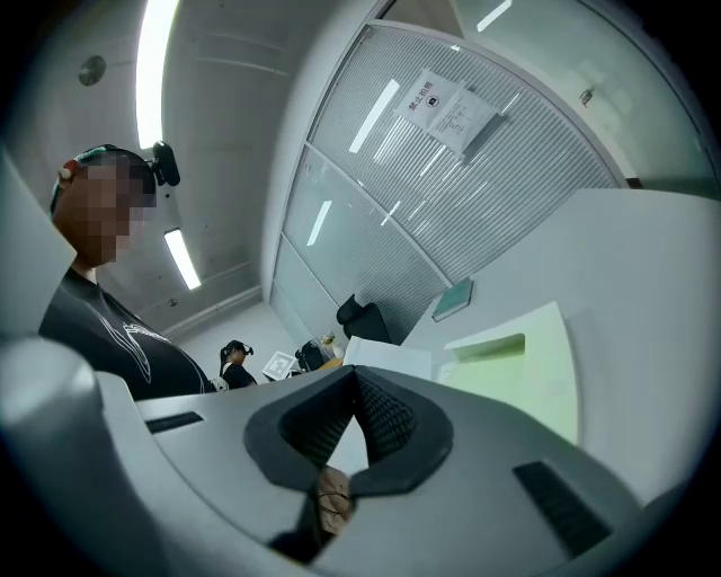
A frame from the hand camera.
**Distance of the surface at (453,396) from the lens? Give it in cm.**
About 6.5 cm.

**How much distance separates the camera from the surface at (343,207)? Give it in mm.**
I'd say 1319 mm.

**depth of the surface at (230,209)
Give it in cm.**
242.0 cm or so.

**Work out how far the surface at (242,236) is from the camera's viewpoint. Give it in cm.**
Its depth is about 305.2 cm.

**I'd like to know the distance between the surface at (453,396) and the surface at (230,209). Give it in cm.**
It's about 356.0 cm.

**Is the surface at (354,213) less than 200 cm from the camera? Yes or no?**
Yes

